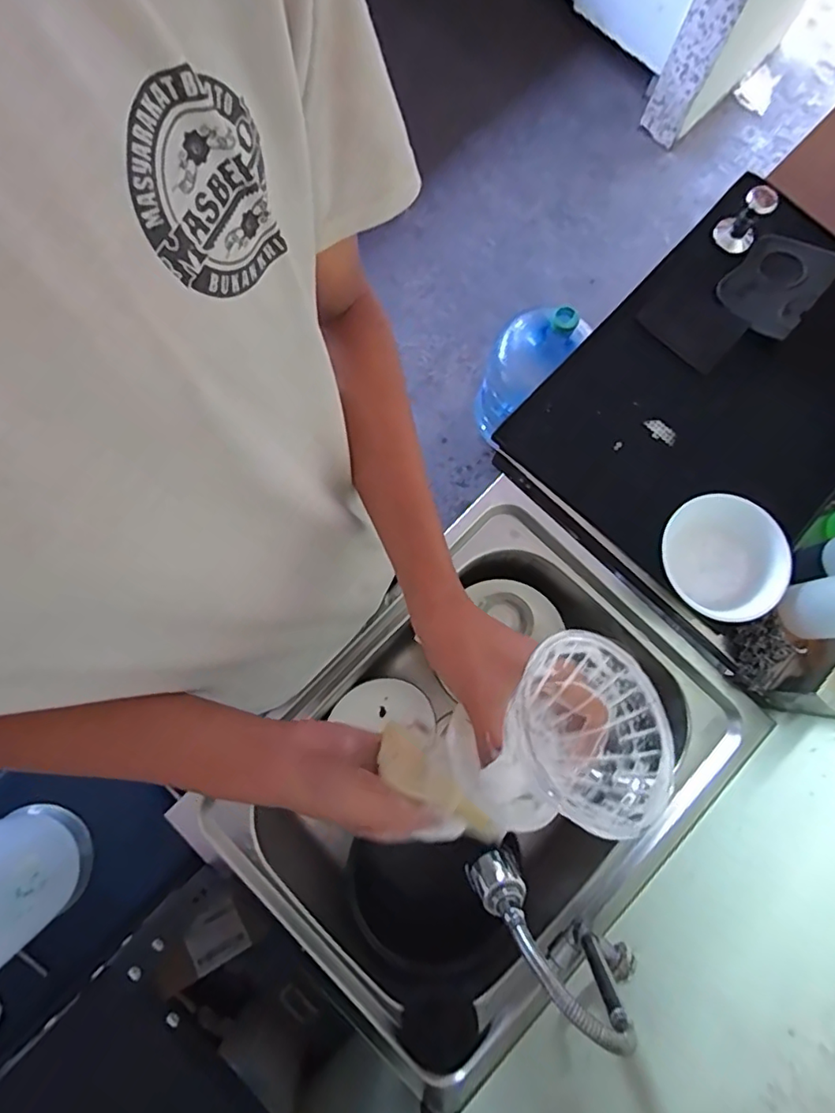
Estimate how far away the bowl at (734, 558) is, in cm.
69.7
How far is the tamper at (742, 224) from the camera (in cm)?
79.7
